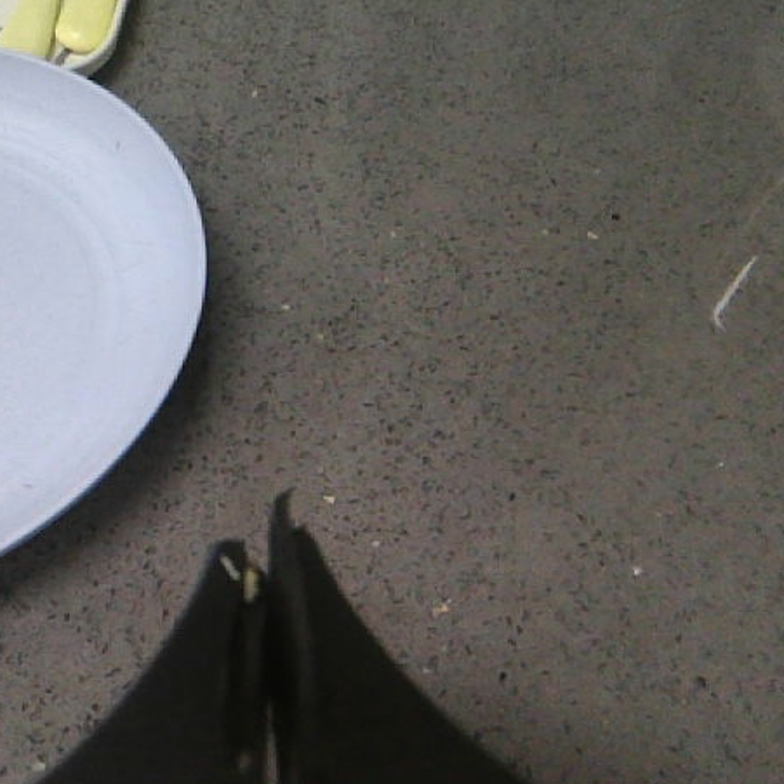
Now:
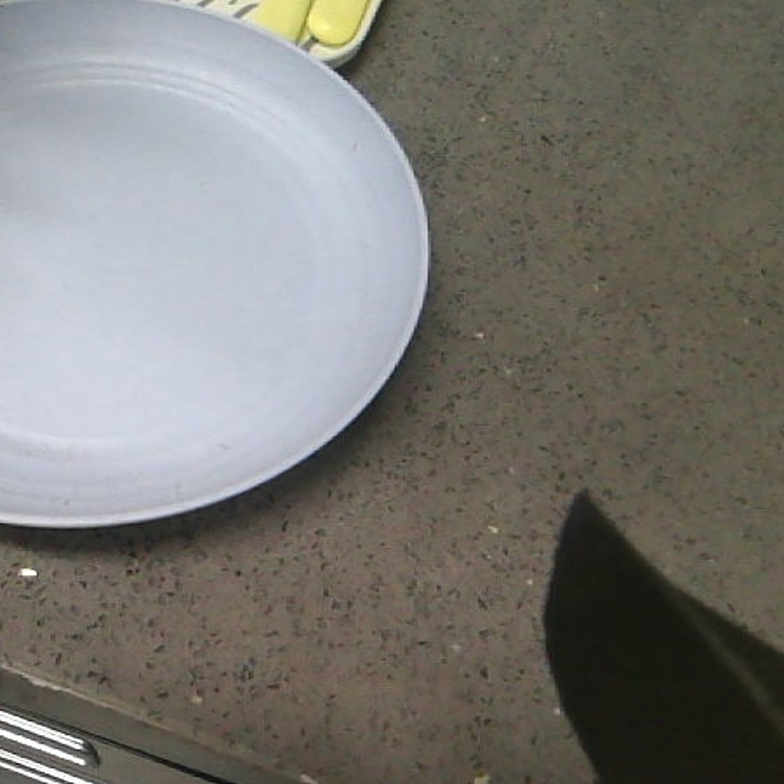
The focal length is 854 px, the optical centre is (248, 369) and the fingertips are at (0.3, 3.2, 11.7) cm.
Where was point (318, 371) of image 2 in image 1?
[119, 382]
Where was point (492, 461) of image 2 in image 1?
[318, 430]
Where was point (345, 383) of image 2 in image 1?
[147, 389]
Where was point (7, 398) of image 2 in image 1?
out of view
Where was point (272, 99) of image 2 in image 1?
[27, 118]
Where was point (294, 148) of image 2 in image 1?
[61, 162]
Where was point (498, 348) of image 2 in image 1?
[306, 316]
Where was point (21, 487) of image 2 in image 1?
out of view
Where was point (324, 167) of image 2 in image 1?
[93, 175]
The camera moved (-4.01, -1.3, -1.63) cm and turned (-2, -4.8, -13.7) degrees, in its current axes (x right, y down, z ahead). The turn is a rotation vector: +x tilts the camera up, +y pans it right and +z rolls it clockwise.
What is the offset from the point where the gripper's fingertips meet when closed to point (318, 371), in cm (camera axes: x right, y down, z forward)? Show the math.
Same point in image 1: (119, 382)
Lens distortion: small
Without the rotation = (119, 382) rotated by (2, 4.8, 13.7) degrees = (195, 330)
Parallax in x = 195 - 318 = -123 px
Pixels from centre = 195 - 248 = -53 px
Depth = (focal length * move right - pixels from centre * move ahead) / parallax = (854 * (-4.01) - (-53) * (-1.63)) / (-123) = (-3424.54 - 86.39) / (-123) = -3510.93 / (-123) = 28.5 cm
Right of the camera = (x - centre x) * depth / focal length = (318 - 248) * 28.5 / 854 = 2.3 cm
Down from the camera = (y - centre y) * depth / focal length = (371 - 369) * 28.5 / 854 = 0.1 cm
From the fingertips = (right, down, depth) - fingertips = (2.3, 0.1, 28.5) - (0.3, 3.2, 11.7) = (2.0, -3.1, 16.8) cm
Would the fingertips close on that exact spot? no
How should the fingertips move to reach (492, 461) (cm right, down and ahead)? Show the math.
Same point in image 1: (318, 430)
Lens distortion: small
Without the rotation = (318, 430) rotated by (2, 4.8, 13.7) degrees = (377, 424)
Parallax in x = 377 - 492 = -115 px
Pixels from centre = 377 - 248 = 129 px
Depth = (focal length * move right - pixels from centre * move ahead) / parallax = (854 * (-4.01) - 129 * (-1.63)) / (-115) = (-3424.54 - (-210.27)) / (-115) = -3214.27 / (-115) = 28.0 cm
Right of the camera = (x - centre x) * depth / focal length = (492 - 248) * 28.0 / 854 = 8.0 cm
Down from the camera = (y - centre y) * depth / focal length = (461 - 369) * 28.0 / 854 = 3.0 cm
From the fingertips = (right, down, depth) - fingertips = (8.0, 3.0, 28.0) - (0.3, 3.2, 11.7) = (7.7, -0.2, 16.3) cm
Would the fingertips close on that exact spot? no
